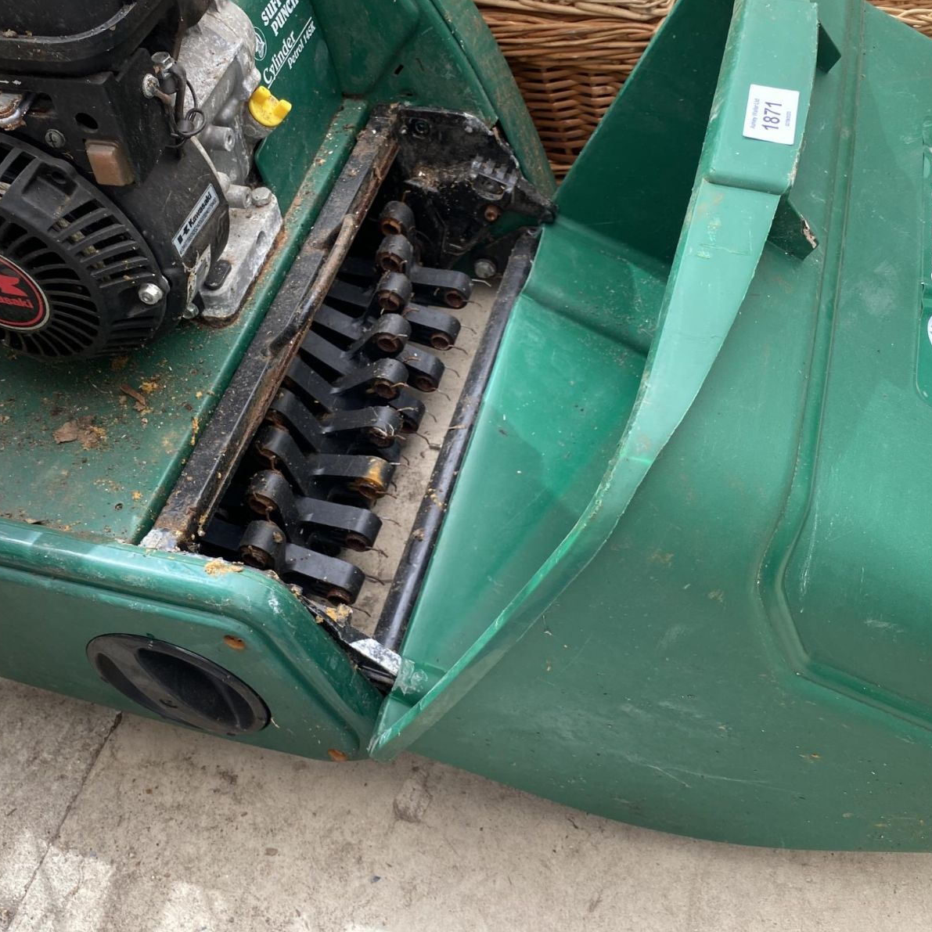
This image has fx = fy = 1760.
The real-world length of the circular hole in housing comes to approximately ten centimetres.
